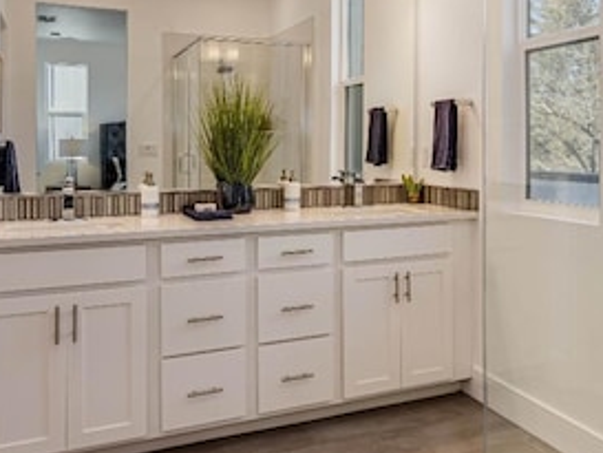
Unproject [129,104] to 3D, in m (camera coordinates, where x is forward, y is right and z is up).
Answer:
(2.97, -0.77, 0.56)

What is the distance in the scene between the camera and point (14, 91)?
2.83 meters

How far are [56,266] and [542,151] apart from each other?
1.82m

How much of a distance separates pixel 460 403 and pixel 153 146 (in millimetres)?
1875

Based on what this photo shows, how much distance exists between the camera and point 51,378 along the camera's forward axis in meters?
2.45

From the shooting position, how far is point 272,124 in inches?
125

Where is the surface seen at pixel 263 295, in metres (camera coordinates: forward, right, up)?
(2.71, -0.14, -0.27)

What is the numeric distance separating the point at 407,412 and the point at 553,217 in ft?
4.10

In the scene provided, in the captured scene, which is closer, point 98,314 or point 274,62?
point 98,314

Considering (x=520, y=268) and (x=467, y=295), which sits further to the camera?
(x=467, y=295)

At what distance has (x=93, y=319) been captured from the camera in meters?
2.47

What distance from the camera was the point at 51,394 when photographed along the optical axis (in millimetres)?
2453

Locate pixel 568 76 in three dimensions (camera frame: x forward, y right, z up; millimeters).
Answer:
(2255, 996, 558)

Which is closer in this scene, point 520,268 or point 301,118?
point 520,268

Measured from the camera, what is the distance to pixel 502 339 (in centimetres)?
244

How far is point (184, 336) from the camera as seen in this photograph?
8.54 feet

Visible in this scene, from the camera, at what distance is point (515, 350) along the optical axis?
95.3 inches

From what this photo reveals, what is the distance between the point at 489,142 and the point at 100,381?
1809 mm

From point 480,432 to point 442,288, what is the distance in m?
0.63

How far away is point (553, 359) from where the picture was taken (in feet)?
7.64

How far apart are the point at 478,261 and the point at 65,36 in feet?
7.05
